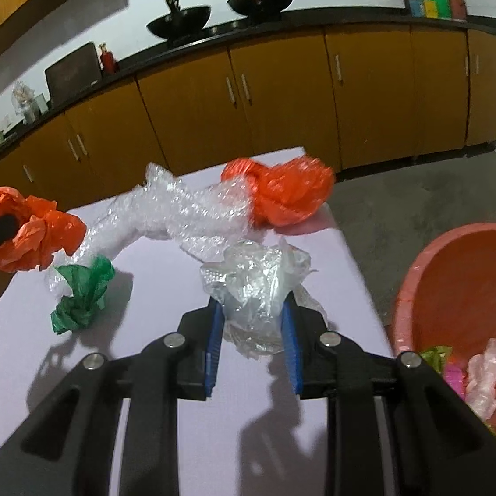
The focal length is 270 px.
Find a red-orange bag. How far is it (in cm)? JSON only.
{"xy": [288, 192], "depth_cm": 26.0}
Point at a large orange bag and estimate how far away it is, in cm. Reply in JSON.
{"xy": [47, 229], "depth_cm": 17.7}
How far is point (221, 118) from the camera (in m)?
1.01
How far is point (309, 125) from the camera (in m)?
1.05
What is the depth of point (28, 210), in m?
0.17
